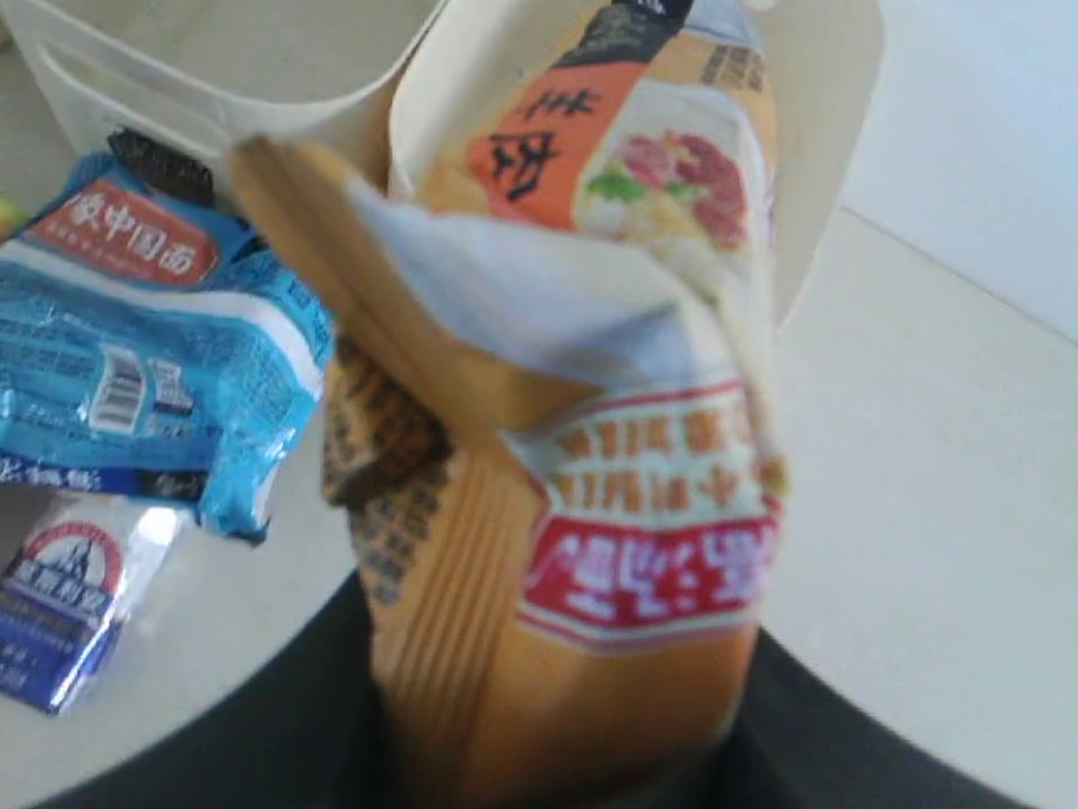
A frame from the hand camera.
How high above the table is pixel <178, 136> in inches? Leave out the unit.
3.6
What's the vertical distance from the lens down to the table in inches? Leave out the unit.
16.1
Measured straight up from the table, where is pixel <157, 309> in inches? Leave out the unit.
3.9
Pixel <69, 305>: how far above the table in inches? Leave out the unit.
3.8
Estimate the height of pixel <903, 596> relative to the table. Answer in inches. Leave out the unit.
0.0
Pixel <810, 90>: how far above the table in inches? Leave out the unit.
4.2
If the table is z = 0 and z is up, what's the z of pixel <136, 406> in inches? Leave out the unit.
3.8
